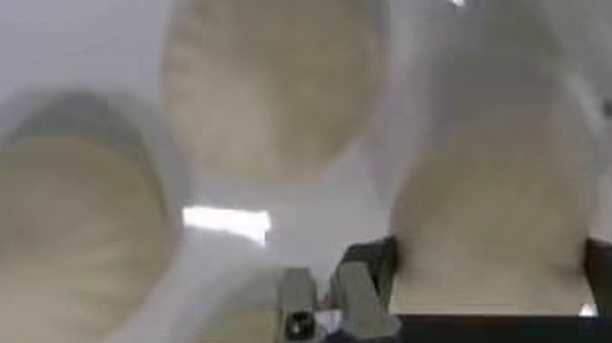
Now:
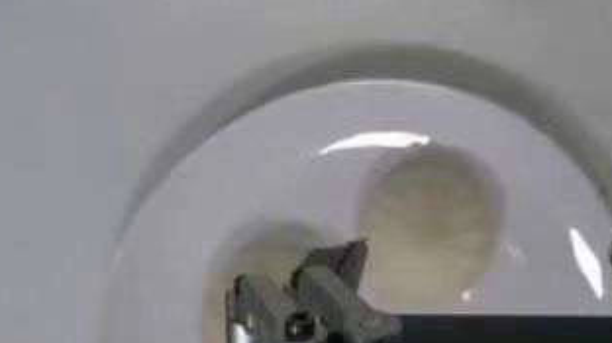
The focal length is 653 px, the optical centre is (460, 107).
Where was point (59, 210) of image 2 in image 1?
out of view
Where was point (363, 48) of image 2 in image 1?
out of view
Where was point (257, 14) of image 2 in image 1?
out of view
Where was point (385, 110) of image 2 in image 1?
out of view
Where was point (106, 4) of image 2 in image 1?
out of view
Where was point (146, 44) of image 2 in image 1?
out of view
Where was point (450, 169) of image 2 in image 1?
out of view
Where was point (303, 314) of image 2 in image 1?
on the gripper
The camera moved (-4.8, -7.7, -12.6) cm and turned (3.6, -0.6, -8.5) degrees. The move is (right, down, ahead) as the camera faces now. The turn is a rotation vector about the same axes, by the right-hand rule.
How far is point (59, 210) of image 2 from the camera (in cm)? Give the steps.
Same point in image 1: out of view, so can't triangulate
Depth ≈ 36.1 cm
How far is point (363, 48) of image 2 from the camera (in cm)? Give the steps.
Same point in image 1: out of view, so can't triangulate
Depth ≈ 39.1 cm
